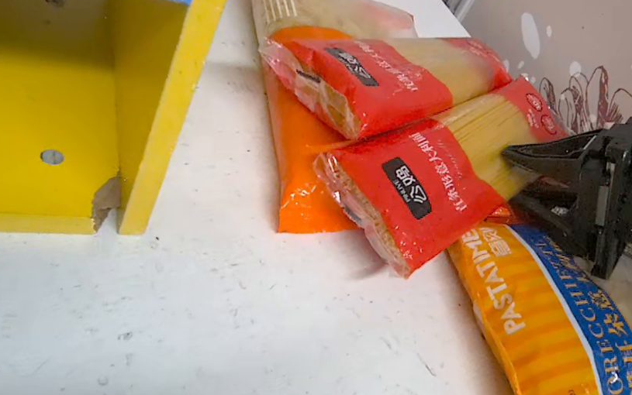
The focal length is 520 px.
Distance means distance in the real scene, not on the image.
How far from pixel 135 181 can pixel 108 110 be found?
0.077 m

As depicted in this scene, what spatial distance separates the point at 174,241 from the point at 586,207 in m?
0.269

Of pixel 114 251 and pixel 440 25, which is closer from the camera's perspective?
pixel 114 251

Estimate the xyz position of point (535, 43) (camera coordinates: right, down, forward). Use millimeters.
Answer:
(321, -210, 714)

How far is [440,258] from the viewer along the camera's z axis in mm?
384

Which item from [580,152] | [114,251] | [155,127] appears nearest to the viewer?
[155,127]

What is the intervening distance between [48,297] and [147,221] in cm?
5.4

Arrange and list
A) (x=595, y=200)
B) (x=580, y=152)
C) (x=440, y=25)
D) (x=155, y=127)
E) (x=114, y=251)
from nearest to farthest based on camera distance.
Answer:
(x=155, y=127) → (x=114, y=251) → (x=595, y=200) → (x=580, y=152) → (x=440, y=25)

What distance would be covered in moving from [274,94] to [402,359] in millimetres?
194

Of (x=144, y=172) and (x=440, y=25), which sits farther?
(x=440, y=25)

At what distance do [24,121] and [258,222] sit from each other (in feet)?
0.421

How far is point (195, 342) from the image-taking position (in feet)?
0.887

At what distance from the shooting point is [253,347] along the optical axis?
0.281 m

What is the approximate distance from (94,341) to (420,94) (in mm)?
246

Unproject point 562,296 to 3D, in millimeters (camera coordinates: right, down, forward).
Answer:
(168, 63, 333)

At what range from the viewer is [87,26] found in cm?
36.4

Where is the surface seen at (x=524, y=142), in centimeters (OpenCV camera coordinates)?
(17.9, -4.4, 42.3)

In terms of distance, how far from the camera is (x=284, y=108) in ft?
1.218

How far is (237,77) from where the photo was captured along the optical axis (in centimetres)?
42.1

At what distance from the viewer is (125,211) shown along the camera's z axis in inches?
11.05

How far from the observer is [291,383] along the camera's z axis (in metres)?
0.275

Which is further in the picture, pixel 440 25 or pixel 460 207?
pixel 440 25

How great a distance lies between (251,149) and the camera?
1.231 feet
